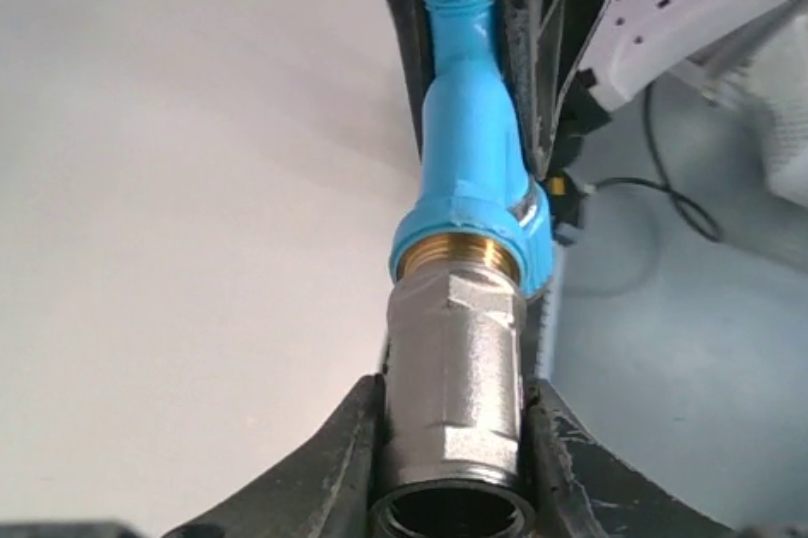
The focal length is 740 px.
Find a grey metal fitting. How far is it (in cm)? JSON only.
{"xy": [453, 499], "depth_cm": 12.0}
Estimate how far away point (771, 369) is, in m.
0.709
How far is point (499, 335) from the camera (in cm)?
12.8
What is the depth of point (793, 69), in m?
0.806
